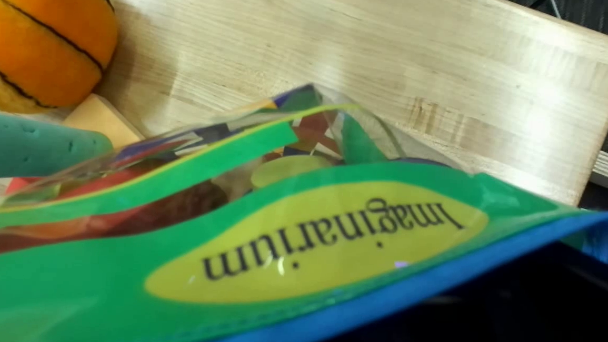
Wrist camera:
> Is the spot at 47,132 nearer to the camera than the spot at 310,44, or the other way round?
the spot at 47,132
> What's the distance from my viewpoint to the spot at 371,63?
13.0 in
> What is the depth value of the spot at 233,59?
13.3 in
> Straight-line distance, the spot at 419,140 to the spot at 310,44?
4.9 in
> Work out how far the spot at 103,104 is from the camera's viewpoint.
12.7 in
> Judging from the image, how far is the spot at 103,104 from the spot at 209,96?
3.4 in
